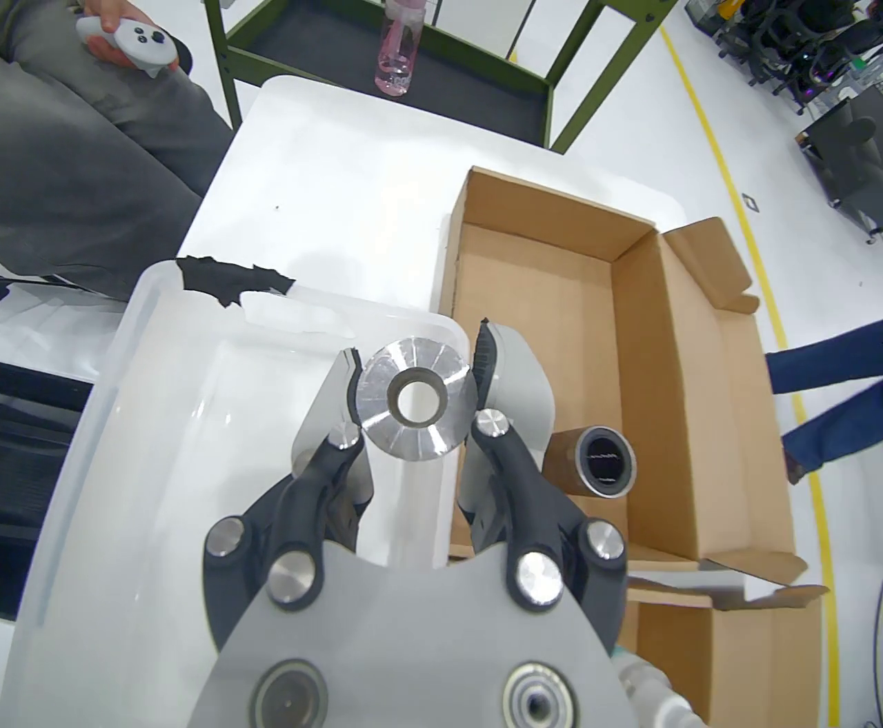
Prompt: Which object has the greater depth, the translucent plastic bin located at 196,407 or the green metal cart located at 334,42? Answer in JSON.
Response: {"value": "green metal cart"}

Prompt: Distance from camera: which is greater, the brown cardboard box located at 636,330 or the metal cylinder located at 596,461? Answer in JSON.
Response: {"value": "brown cardboard box"}

